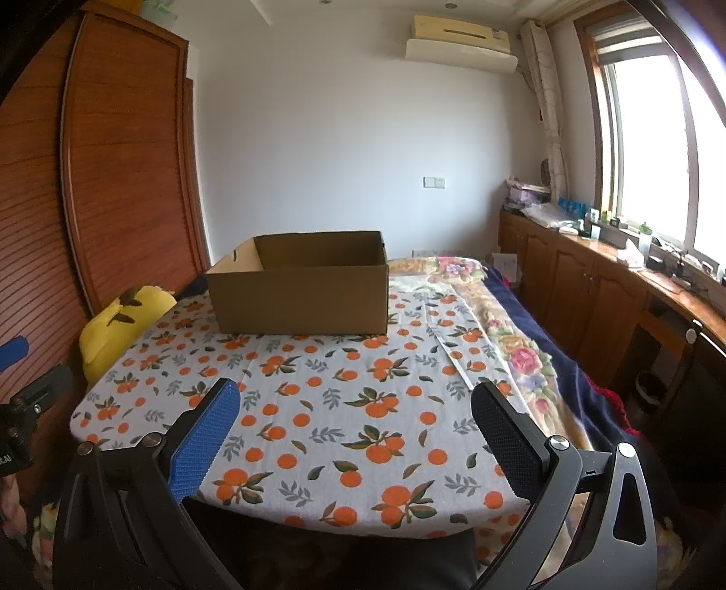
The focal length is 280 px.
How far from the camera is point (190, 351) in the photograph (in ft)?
1.38

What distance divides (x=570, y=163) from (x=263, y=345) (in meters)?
2.20

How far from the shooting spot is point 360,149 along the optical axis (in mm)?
1881

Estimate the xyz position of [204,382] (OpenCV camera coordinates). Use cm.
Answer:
(-22.3, 12.1, 35.6)

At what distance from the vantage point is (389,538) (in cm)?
18.5

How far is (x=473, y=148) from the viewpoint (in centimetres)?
181.3

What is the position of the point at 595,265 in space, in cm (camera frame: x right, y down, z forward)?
(116.2, -16.6, 97.8)

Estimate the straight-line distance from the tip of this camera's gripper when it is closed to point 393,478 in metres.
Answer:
0.17

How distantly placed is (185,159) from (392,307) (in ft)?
4.04

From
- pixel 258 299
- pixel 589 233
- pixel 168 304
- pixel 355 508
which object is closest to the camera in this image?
pixel 355 508

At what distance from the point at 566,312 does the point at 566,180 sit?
3.282 ft

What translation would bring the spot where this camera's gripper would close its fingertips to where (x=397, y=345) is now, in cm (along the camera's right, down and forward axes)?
(6.4, 3.5, 30.2)

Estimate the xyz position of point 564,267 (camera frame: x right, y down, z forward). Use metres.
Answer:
(1.180, -0.186, 1.252)

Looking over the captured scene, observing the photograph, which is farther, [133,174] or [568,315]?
[568,315]

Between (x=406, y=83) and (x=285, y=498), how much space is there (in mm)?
2336

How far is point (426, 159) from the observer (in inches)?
74.27

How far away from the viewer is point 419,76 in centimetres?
158.0

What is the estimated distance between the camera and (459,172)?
190.8 cm

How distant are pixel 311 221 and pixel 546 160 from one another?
2027mm

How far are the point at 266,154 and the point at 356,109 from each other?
0.78 m

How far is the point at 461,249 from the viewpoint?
7.174ft

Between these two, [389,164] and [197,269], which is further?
[389,164]

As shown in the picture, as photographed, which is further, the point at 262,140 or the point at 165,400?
the point at 262,140

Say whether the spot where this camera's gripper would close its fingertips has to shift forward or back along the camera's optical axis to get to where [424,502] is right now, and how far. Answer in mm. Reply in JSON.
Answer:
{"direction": "forward", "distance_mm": 73}

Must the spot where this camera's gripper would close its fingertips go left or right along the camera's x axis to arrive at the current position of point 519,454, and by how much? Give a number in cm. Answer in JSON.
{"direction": "right", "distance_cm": 4.9}

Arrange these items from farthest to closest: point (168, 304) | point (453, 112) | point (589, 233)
point (453, 112), point (589, 233), point (168, 304)

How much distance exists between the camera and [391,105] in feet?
5.61
